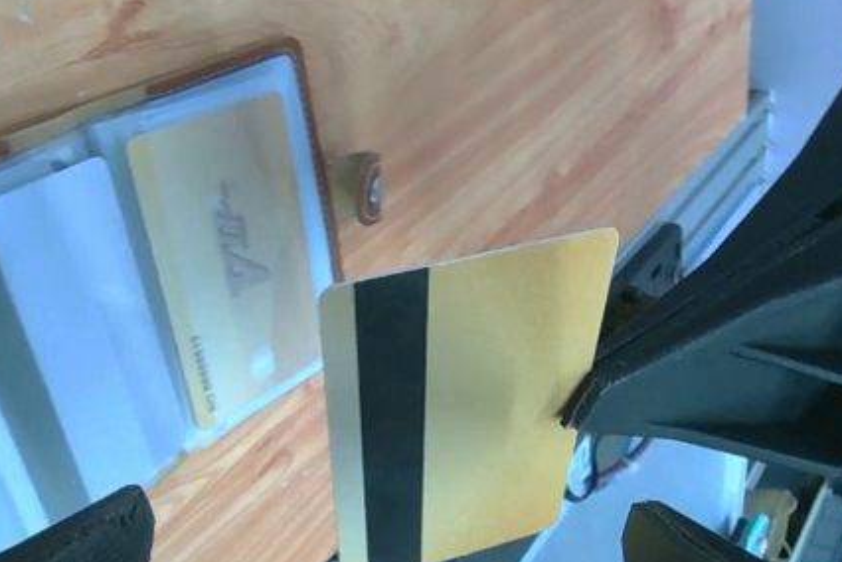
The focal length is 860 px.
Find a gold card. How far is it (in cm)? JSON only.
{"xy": [216, 177], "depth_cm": 22.9}
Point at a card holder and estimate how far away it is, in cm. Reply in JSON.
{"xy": [34, 305], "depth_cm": 19.5}
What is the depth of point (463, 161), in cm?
34.4
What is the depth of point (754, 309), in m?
0.168
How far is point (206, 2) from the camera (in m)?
0.228
